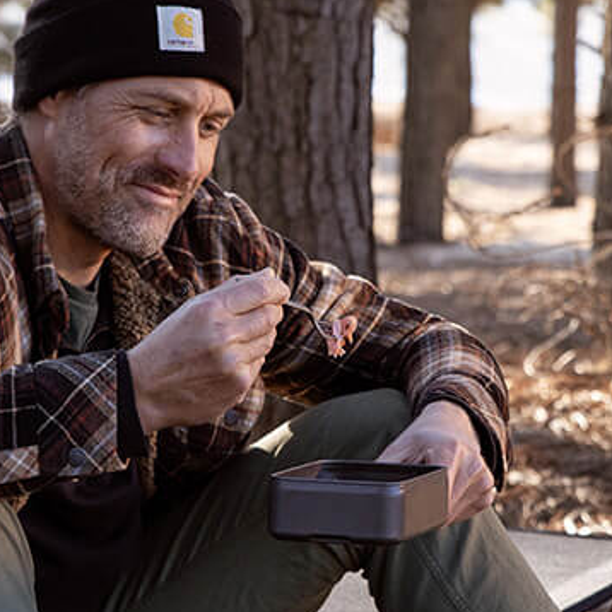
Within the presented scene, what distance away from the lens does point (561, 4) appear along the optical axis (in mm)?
16642

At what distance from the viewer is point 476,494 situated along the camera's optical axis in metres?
2.14

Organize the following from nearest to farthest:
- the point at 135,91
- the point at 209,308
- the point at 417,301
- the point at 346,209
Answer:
1. the point at 209,308
2. the point at 135,91
3. the point at 346,209
4. the point at 417,301

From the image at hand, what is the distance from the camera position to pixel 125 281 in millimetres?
2264

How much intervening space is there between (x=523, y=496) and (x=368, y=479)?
262 centimetres

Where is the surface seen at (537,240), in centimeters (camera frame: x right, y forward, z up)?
(177, 1308, 50)

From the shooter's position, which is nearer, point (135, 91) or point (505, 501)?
point (135, 91)

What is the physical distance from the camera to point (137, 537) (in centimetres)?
221

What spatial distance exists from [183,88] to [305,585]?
647mm

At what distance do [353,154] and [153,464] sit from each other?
5.77 feet

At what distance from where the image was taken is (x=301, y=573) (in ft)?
6.87

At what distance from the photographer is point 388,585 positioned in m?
2.10

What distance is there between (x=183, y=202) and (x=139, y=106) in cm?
14

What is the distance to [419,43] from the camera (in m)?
12.3

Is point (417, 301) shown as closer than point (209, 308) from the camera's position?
No

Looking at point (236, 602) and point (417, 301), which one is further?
point (417, 301)

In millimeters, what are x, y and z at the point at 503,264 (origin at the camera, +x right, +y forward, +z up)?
(1192, 10310, 252)

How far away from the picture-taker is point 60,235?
2241mm

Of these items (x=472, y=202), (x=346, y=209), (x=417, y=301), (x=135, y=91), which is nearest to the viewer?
(x=135, y=91)

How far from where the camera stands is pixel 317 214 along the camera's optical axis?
12.7 ft

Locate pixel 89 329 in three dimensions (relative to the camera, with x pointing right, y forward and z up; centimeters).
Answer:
(-28, 224, -3)

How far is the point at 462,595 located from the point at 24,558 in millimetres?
550

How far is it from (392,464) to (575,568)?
0.95m
